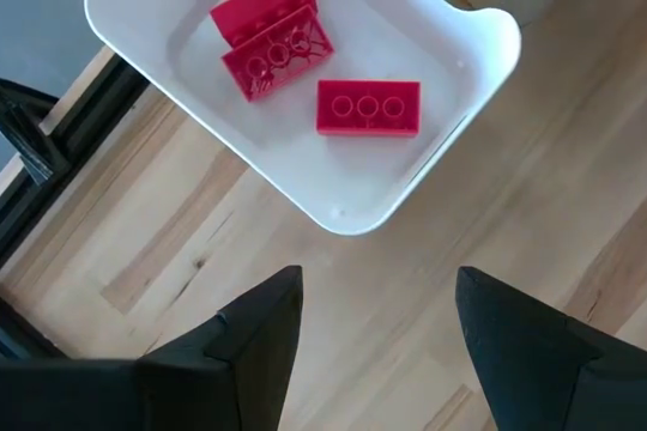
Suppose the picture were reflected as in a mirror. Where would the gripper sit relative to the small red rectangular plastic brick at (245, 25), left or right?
left

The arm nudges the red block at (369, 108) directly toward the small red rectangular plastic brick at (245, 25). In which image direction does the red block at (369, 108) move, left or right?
left

